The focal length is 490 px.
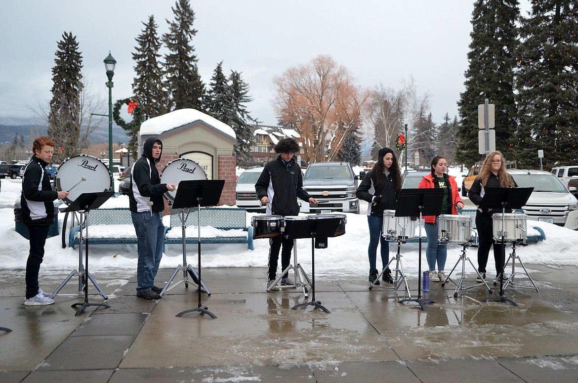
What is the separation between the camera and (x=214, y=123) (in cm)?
1490

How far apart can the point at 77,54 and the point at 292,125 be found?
74.0ft

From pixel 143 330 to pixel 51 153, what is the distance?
107 inches

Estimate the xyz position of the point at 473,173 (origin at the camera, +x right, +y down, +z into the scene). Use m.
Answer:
(12.79, -1.27, 34.22)

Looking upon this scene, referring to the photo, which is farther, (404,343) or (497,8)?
(497,8)

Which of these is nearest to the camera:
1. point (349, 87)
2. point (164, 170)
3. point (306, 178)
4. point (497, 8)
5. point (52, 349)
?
point (52, 349)

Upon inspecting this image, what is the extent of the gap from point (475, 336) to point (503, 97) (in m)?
36.6

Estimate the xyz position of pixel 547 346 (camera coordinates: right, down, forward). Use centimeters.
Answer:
(255, 153, 486)

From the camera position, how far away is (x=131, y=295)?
22.6ft

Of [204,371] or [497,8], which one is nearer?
[204,371]

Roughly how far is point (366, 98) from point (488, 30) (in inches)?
588

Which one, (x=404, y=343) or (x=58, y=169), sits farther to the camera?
(x=58, y=169)

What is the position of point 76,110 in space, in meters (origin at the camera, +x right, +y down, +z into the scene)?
(-13.62, -5.20, 31.61)

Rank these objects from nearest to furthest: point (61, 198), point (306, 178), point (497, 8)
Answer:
point (61, 198) < point (306, 178) < point (497, 8)

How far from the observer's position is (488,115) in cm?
1238

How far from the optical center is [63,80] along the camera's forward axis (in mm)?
39906

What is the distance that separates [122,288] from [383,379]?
15.2 ft

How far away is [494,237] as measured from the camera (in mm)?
6895

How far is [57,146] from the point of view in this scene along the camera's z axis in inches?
1236

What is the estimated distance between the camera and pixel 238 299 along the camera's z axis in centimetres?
673

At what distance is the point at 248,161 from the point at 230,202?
4944 centimetres

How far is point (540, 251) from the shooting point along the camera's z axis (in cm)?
989

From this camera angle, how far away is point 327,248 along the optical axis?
980 cm
